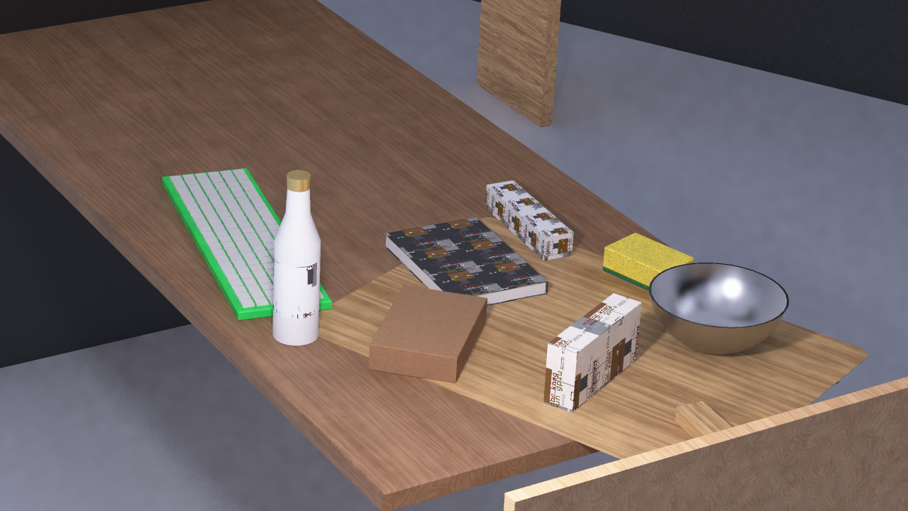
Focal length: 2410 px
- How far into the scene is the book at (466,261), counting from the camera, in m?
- 3.34 m
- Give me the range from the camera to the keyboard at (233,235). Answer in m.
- 3.38 m
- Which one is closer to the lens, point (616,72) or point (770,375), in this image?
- point (770,375)
